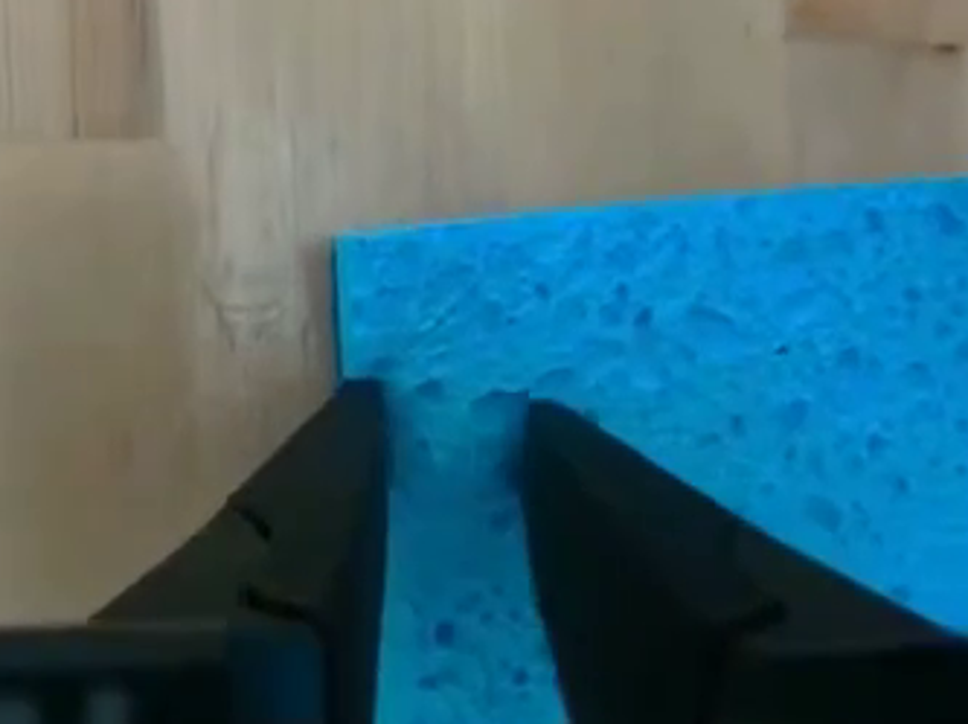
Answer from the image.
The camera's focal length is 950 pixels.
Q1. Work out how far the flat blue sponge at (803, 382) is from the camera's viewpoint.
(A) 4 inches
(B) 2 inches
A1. (A) 4 inches

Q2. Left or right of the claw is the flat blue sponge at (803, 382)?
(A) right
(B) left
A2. (A) right

